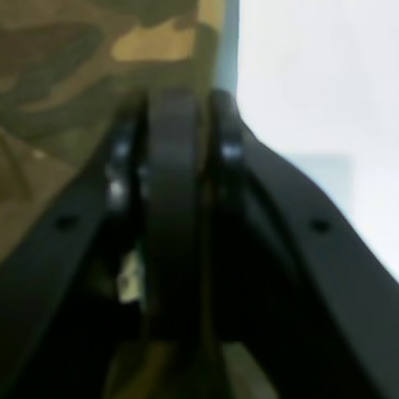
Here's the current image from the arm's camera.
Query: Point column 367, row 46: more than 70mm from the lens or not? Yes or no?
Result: yes
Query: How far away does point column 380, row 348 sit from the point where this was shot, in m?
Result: around 0.062m
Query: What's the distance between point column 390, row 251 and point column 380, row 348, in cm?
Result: around 10.2cm
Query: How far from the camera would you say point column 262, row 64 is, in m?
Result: around 0.149m
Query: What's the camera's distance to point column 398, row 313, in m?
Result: around 0.067m
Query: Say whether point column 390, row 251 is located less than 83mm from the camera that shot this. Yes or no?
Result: no
